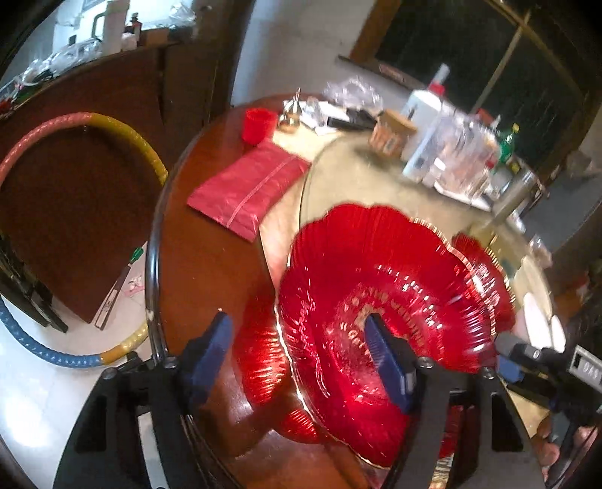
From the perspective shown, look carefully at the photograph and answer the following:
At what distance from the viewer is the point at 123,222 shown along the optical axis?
777 mm

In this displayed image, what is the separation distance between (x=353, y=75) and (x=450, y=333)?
161.2 centimetres

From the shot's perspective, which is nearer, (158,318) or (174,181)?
(158,318)

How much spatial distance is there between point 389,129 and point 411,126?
4.0 centimetres

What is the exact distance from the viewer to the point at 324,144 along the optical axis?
0.392 m

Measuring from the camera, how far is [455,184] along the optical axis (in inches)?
16.63

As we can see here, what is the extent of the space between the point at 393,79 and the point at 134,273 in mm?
1842

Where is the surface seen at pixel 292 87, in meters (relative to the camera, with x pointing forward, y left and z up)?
(1.341, 0.040, 1.195)

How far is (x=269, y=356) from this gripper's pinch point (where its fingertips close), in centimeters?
6.3

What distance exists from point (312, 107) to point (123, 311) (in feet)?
3.293

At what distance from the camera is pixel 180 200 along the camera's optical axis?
230mm

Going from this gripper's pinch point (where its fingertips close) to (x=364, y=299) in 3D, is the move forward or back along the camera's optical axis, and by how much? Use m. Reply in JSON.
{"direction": "forward", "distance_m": 0.048}

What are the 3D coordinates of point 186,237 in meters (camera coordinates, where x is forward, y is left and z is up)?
(0.208, 0.110, 0.017)

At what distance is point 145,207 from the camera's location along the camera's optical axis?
0.889m

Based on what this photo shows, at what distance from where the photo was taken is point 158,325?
0.156m

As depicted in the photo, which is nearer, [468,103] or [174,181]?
[174,181]

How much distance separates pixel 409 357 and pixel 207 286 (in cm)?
16.6

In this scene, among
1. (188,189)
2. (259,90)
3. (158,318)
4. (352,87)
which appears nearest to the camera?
(158,318)

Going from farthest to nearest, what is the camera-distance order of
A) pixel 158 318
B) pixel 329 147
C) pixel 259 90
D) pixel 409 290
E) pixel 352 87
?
pixel 259 90, pixel 352 87, pixel 329 147, pixel 409 290, pixel 158 318

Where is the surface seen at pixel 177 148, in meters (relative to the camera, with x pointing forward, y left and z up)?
(1.052, 0.670, 0.588)

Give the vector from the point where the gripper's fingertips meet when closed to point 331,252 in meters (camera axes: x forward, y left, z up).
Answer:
(0.034, -0.024, 0.036)

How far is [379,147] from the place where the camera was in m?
0.365

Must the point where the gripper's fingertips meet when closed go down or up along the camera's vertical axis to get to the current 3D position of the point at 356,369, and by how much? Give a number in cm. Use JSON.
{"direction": "down", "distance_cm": 4.6}

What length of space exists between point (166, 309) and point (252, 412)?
0.350 ft

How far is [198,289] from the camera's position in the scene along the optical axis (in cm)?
18.4

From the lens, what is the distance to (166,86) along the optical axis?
724 millimetres

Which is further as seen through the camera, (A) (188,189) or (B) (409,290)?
(A) (188,189)
